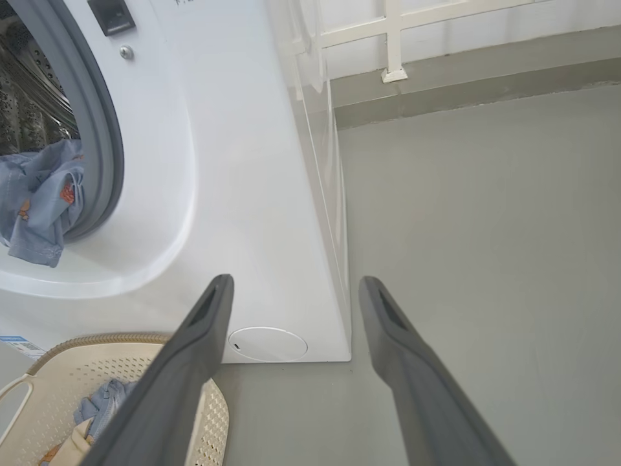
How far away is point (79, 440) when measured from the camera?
15.74 inches

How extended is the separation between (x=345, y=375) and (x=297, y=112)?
0.373m

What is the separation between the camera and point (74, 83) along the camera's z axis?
0.200 m

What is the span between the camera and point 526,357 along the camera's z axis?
0.415m

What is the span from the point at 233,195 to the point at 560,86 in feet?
3.266

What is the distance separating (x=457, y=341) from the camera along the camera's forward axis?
0.449m

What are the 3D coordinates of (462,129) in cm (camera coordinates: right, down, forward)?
(38.0, -25.7, 81.0)

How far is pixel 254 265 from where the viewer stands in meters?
0.300

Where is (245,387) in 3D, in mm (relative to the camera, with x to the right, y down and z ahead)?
(-97, 232, 464)

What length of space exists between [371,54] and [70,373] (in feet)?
3.452

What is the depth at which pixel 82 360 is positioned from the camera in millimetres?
435

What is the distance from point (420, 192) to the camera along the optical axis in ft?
2.221

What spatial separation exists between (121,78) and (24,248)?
184mm

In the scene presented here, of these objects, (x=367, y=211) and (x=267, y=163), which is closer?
(x=267, y=163)

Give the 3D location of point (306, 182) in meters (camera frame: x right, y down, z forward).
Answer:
(-0.003, -0.037, 0.233)

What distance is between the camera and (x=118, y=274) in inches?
13.74

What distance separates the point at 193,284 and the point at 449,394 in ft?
1.002

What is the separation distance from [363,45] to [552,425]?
96.4cm

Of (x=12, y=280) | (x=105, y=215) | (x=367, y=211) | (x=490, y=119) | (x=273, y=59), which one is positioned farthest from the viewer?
(x=490, y=119)

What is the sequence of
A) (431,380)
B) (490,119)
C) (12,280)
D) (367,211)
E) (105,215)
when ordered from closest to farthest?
1. (431,380)
2. (105,215)
3. (12,280)
4. (367,211)
5. (490,119)

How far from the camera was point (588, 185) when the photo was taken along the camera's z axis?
0.593 meters

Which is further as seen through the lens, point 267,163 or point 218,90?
point 267,163

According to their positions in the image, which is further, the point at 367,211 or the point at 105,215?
the point at 367,211
